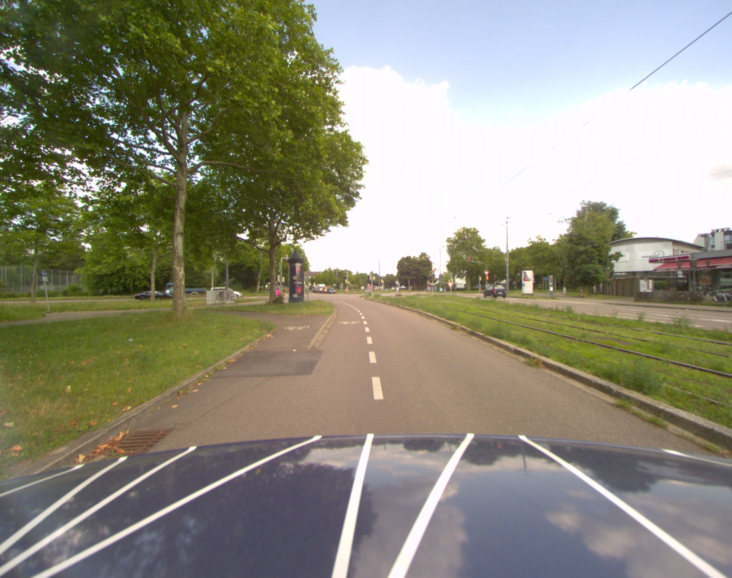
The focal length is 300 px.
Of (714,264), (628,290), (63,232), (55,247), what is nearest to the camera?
(714,264)

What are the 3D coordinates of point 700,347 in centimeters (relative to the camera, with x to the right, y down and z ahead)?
(841, 147, 727)

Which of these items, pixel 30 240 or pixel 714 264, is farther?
pixel 30 240

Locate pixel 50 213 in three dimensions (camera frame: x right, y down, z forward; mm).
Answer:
(-30141, -7182, 28804)

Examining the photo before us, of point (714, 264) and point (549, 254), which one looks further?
point (549, 254)

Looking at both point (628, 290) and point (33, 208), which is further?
point (628, 290)

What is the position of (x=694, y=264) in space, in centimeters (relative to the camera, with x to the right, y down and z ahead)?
(2446, -185, 2151)

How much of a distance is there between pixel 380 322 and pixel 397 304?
9.16 meters

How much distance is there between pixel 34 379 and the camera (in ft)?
15.9

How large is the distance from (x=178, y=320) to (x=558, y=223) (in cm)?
4824

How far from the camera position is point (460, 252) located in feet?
257

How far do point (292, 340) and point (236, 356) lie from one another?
2224mm

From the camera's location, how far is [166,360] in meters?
6.06

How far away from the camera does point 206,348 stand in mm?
7208

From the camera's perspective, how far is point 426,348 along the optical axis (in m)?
7.72

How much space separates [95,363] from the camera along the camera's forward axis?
18.8 ft

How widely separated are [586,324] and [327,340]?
34.0 feet

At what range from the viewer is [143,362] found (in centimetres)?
587

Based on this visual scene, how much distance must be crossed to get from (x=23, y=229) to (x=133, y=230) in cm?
2789

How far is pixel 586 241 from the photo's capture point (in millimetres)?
35245

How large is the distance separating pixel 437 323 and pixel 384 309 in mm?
7784

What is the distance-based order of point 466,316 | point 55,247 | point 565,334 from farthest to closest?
point 55,247
point 466,316
point 565,334

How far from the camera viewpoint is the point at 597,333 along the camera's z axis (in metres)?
9.72
